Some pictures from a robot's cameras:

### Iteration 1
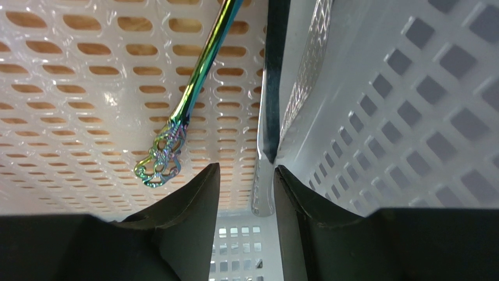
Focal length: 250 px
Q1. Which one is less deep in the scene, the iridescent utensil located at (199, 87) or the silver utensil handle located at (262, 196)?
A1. iridescent utensil

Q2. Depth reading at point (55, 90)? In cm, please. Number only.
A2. 9.9


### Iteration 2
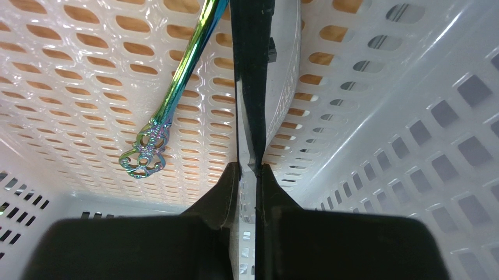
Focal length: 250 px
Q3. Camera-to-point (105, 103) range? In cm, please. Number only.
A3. 11.3

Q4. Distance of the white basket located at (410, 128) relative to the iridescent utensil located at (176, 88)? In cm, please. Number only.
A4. 8.8

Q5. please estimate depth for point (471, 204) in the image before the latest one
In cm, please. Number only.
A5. 7.1


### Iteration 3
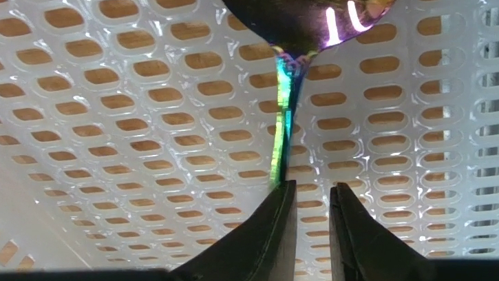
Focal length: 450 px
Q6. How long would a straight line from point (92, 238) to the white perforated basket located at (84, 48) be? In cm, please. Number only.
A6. 10.0

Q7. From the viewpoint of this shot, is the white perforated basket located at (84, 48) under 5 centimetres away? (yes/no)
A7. No

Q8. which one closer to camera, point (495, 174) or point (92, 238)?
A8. point (495, 174)


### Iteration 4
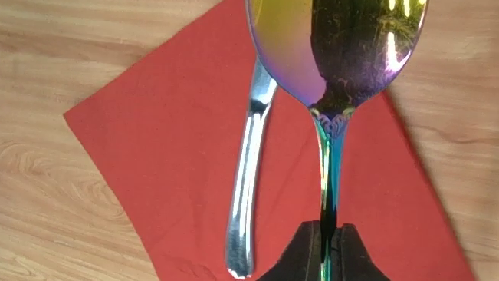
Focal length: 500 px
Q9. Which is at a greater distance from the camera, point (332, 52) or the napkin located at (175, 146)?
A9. napkin located at (175, 146)

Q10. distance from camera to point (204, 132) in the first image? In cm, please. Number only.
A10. 12.9

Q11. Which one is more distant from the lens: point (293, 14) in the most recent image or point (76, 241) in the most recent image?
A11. point (76, 241) in the most recent image

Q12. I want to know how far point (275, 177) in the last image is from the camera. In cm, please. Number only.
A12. 29.2

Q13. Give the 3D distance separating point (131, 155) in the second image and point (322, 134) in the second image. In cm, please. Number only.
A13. 10.9

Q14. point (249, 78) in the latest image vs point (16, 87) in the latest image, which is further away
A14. point (16, 87) in the latest image

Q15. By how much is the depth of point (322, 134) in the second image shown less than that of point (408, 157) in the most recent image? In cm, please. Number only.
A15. 13.4

